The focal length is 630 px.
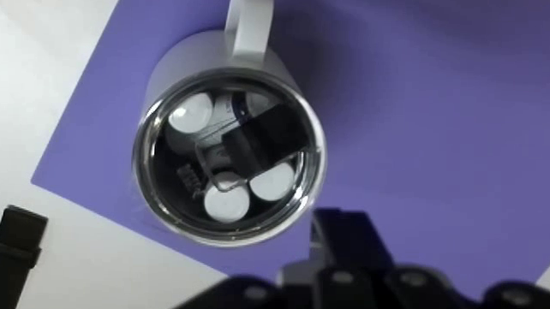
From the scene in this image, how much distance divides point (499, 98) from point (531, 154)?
0.05 meters

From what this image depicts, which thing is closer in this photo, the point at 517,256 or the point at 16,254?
the point at 16,254

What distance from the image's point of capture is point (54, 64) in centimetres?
34.8

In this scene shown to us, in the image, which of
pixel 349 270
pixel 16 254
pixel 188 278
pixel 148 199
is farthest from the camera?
pixel 188 278

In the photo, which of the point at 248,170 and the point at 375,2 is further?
the point at 375,2

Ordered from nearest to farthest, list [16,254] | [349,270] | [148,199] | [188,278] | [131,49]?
[349,270]
[148,199]
[131,49]
[16,254]
[188,278]

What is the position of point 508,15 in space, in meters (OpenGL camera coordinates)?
(0.132, 0.078, -0.371)

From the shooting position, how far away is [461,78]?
1.252 ft

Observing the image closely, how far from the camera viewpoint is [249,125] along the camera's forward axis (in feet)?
0.93

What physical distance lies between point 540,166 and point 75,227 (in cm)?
29.5

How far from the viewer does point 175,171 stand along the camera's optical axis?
0.931 ft

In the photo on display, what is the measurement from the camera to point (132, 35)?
1.139 ft

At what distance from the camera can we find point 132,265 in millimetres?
401

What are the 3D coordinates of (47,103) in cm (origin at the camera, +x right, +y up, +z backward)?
(-13.1, 3.0, -35.5)

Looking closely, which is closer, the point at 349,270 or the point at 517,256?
the point at 349,270

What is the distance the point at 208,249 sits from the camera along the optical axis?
40.3 cm

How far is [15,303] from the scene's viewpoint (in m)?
0.40

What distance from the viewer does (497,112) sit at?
39.3 cm

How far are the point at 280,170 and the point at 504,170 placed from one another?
7.27 inches

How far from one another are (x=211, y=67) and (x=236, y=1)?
0.196ft

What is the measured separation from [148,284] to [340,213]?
272 mm

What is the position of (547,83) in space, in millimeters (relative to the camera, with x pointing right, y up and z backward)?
(162, 42, -390)

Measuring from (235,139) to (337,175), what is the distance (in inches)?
4.95
